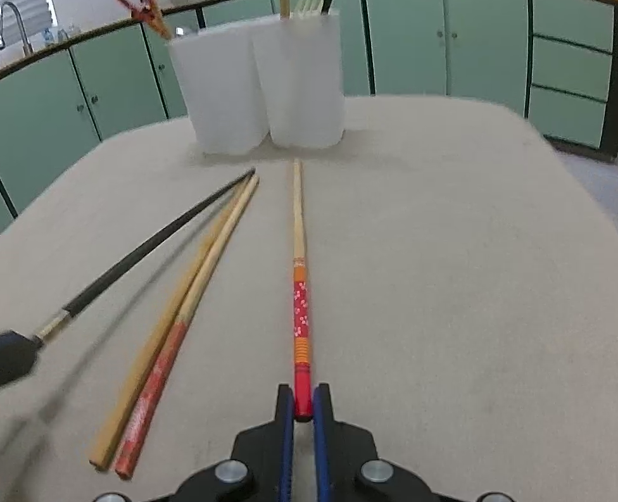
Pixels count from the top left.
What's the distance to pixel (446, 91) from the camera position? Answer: Roughly 160.5 cm from the viewpoint.
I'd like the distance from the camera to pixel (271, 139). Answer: Estimated at 36.0 cm.
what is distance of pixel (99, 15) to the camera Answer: It's 175.8 cm away.
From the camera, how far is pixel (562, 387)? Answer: Approximately 12.9 cm.
